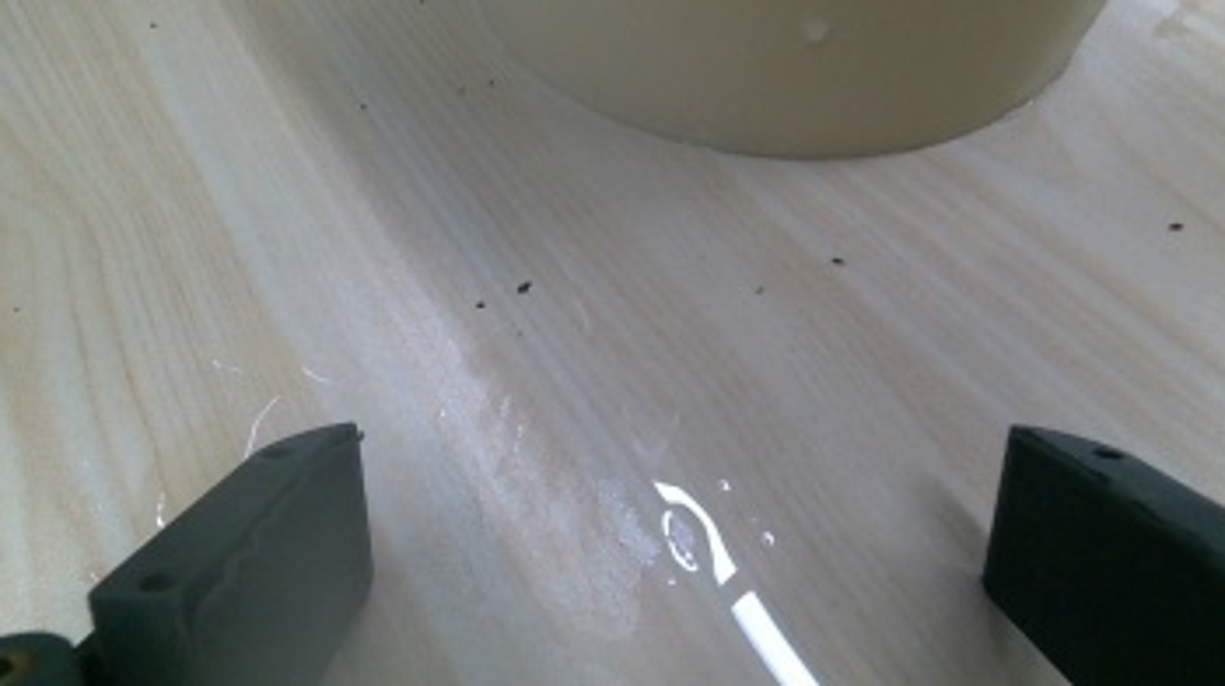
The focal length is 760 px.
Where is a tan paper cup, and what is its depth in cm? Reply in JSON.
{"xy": [764, 78], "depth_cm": 12.4}
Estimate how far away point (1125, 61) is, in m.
0.151
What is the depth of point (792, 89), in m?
0.125
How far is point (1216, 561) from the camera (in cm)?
6.2
